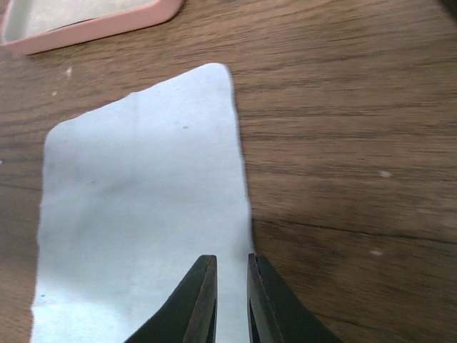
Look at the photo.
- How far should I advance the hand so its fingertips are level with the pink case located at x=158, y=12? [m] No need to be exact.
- ~0.10 meters
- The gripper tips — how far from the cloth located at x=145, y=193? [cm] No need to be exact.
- ~7 centimeters
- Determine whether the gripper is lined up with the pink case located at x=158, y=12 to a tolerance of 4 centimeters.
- No
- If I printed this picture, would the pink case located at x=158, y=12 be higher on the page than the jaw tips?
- Yes
